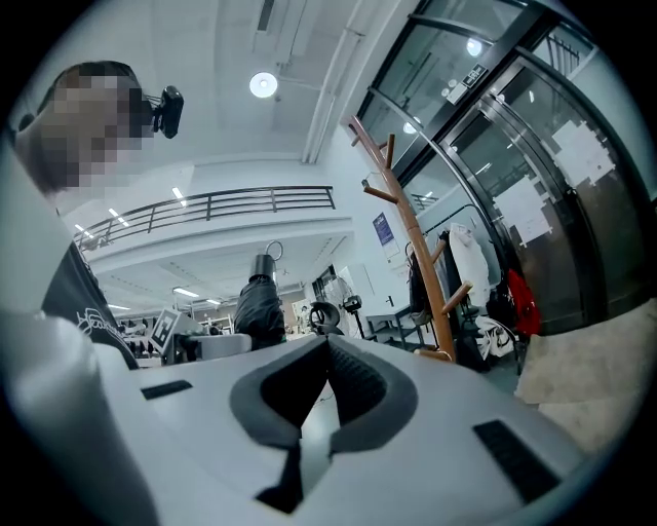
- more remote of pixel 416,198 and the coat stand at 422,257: pixel 416,198
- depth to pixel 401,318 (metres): 2.00
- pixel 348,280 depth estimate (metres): 2.78
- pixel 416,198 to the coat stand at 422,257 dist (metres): 2.21
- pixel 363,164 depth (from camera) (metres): 2.32
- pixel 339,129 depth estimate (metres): 2.70
